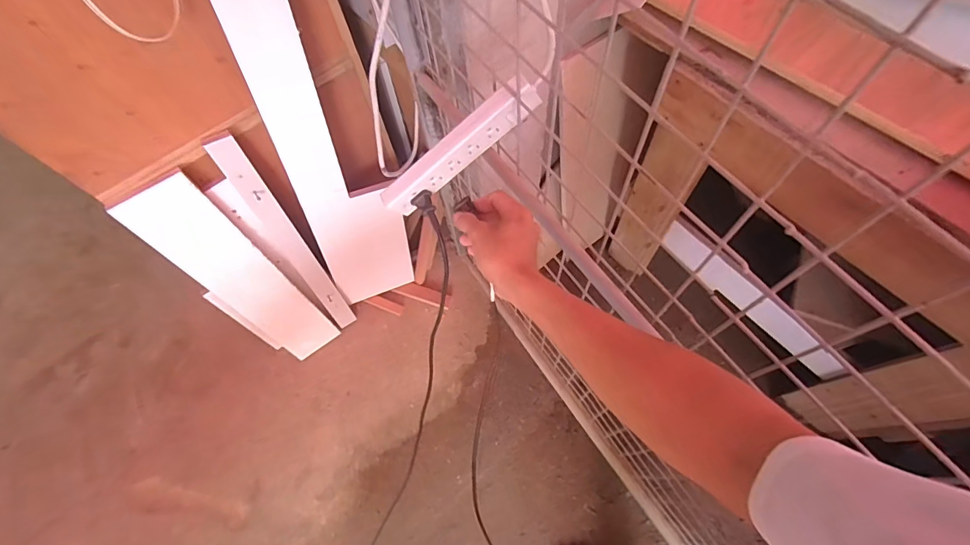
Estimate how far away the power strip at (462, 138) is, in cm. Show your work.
Opposite edges: (390, 209), (540, 78)
Actual size: about 24.8 cm
Apparent size = sqrt((540 - 390)^2 + (209 - 78)^2) = 199 px
Focal length: about 440 px
Distance from the camera = focal length * actual size / apparent size = 440 * 24.8 / 199 = 54.8 cm
